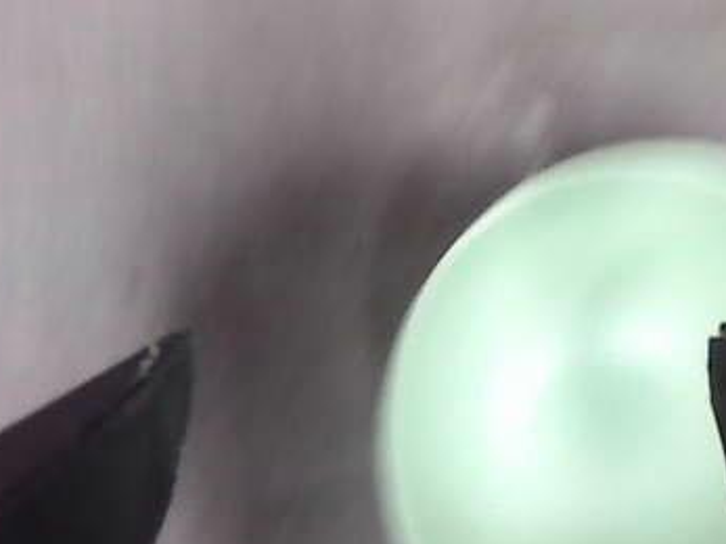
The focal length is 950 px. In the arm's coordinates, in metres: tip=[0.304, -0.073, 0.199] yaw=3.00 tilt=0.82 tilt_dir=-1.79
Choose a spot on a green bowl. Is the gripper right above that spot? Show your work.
Green bowl: pixel (647, 396)
Going straight down, the gripper lands at: (415, 482)
Offset right in the image ≈ 0.078 m
Offset up in the image ≈ 0.035 m
Image right, in the arm's axes = (cos(yaw), sin(yaw)) = (cos(3.00), sin(3.00)) = (-0.990, 0.141)
Image up, in the arm's axes = (-sin(yaw), cos(yaw)) = (-0.141, -0.990)
Move = offset right × image right + offset up × image up = 0.078 × (-0.990, 0.141) + 0.035 × (-0.141, -0.990) = (-0.082, -0.024) m
Target = tip + move = (0.304, -0.073) + (-0.082, -0.024) = (0.222, -0.097) m
Length of the move = √((-0.082)² + (-0.024)²) = 0.085 m
Lined up (within 0.02 m)? 0.085 ≥ 0.02, so no
